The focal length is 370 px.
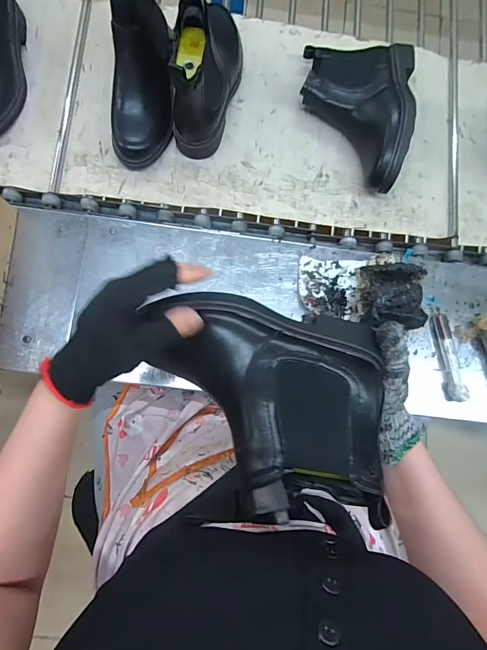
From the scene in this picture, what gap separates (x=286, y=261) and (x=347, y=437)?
30.3cm

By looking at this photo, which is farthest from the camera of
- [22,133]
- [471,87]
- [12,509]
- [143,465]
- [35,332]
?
[471,87]

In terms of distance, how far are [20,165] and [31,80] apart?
14.2 centimetres

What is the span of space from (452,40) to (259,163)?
422 mm

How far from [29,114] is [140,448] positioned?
0.537 meters

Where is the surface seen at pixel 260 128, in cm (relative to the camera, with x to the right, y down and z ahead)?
(2.7, -32.1, 59.9)

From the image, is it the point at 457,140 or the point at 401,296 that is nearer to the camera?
the point at 401,296

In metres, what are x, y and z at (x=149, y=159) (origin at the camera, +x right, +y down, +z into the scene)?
(-0.144, -0.253, 0.561)

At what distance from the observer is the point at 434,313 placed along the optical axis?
0.535 m

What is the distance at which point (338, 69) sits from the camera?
55.7 cm

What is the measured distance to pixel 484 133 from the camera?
2.031 ft

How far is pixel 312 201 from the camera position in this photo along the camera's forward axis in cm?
58.5

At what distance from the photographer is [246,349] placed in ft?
1.069

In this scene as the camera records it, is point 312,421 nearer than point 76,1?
Yes

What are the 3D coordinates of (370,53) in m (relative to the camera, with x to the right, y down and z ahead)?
(0.192, -0.410, 0.555)

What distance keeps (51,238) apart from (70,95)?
25.3 cm

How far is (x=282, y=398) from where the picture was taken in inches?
12.12

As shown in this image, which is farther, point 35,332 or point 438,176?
point 438,176

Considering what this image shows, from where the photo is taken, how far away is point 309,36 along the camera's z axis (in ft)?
2.046

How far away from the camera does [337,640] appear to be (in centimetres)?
18.4

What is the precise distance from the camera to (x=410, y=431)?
0.367 m

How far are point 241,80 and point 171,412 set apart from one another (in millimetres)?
540

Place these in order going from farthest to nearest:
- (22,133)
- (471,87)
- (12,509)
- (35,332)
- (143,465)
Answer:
(471,87)
(22,133)
(35,332)
(143,465)
(12,509)
